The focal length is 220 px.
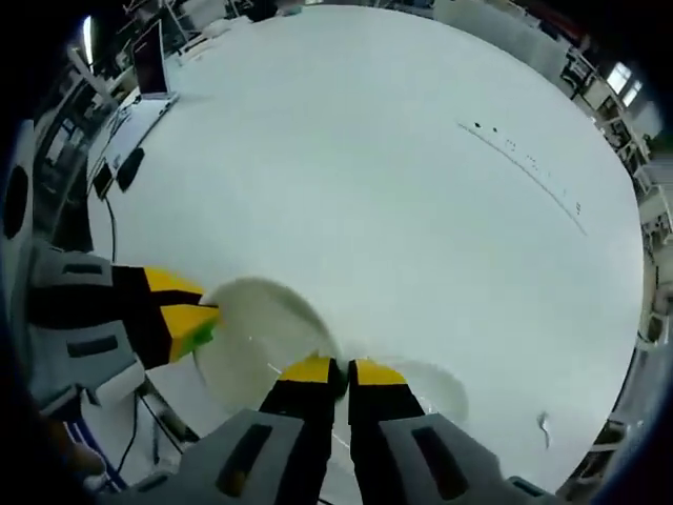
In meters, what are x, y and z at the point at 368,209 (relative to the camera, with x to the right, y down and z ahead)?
(0.027, -0.044, 0.216)

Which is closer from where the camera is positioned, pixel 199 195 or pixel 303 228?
pixel 303 228

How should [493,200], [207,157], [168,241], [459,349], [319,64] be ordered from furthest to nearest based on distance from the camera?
[319,64] > [207,157] > [168,241] > [493,200] > [459,349]

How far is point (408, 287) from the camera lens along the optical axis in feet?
0.641

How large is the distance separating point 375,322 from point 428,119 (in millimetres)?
262

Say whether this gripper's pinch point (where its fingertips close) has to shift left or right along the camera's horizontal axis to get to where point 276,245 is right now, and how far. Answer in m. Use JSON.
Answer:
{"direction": "left", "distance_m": 0.076}

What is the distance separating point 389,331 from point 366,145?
0.203 metres

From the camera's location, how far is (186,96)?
33.0cm

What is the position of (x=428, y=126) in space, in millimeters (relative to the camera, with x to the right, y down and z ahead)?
(113, -166, 238)

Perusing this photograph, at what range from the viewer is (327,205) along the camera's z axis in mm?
221

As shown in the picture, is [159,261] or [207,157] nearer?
[159,261]

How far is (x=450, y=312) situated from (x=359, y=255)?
104mm

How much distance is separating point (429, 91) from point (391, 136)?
13.8 cm

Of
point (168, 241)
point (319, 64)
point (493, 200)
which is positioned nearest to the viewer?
point (493, 200)

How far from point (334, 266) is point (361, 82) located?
0.289m

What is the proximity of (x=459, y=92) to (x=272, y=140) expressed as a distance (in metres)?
0.309

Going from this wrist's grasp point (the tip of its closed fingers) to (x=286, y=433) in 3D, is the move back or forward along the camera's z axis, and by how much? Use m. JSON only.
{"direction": "back", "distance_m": 0.079}

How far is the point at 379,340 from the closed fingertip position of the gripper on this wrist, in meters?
0.067

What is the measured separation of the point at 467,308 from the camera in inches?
7.29

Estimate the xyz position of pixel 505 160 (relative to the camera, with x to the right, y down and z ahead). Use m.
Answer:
(0.222, -0.127, 0.219)

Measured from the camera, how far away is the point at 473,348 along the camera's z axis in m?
0.175

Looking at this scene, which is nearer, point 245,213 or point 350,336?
point 350,336

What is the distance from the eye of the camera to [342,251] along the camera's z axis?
20.8 cm

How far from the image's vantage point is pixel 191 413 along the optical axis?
0.175 metres

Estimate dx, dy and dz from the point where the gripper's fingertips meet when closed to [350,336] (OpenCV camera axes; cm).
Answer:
(-0.3, 1.8, 6.2)

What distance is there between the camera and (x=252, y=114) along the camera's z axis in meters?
0.271

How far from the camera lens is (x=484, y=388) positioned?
6.39 inches
